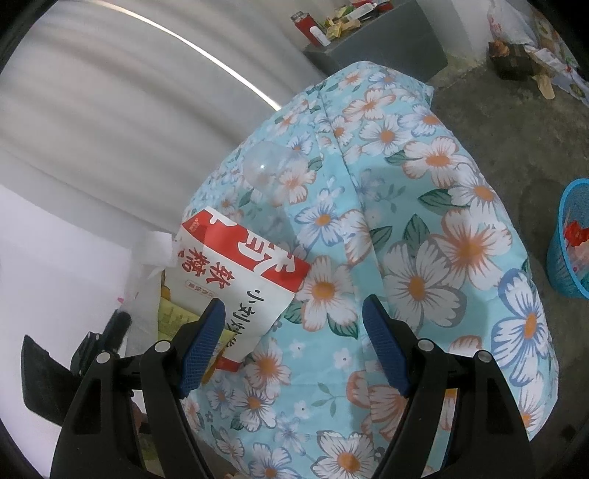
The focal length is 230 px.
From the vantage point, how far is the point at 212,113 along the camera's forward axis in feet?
3.08

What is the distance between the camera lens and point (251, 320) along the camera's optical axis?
21.6cm

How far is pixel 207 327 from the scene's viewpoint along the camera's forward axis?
95mm

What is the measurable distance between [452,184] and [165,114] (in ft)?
3.91

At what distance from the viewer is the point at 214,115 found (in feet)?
3.11

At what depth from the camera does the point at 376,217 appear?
196mm

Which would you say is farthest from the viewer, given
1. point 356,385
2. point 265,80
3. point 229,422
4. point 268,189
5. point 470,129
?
point 265,80

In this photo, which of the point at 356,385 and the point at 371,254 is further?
the point at 371,254

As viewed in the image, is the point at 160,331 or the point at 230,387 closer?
the point at 160,331

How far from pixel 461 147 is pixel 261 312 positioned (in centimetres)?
25.6

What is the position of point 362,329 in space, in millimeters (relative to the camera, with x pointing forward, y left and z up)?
(161, -54, -68)

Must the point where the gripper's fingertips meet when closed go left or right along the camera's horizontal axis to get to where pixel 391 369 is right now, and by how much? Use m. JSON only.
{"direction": "right", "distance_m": 0.038}

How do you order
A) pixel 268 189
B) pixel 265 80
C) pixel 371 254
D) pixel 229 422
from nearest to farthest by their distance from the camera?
pixel 371 254 → pixel 229 422 → pixel 268 189 → pixel 265 80

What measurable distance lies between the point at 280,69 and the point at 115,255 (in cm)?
139.0

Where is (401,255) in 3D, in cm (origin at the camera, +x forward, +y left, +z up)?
(16.7, -8.8, -1.1)

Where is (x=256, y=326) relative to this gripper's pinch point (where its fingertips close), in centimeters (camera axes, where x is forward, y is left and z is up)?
(9.0, 3.8, -4.9)

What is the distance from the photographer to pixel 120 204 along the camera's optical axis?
3.640 ft

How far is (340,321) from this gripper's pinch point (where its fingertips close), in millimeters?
67

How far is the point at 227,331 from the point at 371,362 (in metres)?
0.14

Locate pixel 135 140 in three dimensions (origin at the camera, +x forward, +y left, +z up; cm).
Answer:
(88.9, 82.1, 53.8)

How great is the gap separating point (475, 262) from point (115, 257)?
61.71 inches

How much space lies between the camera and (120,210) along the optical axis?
3.743ft

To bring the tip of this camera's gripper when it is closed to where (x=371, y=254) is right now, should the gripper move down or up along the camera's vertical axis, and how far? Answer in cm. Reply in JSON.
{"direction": "up", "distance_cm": 2.7}

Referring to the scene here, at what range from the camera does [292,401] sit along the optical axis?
17.4 centimetres

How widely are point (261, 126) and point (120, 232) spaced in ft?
3.93

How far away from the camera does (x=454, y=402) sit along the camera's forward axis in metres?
0.09

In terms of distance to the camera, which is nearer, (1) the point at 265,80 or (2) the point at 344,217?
(2) the point at 344,217
